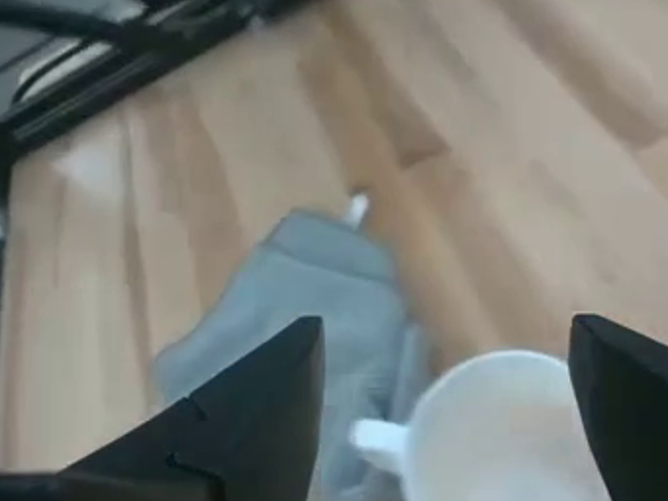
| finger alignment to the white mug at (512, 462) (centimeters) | right: 4 / down: 12 |
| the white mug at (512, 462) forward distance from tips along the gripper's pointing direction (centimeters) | 11 |
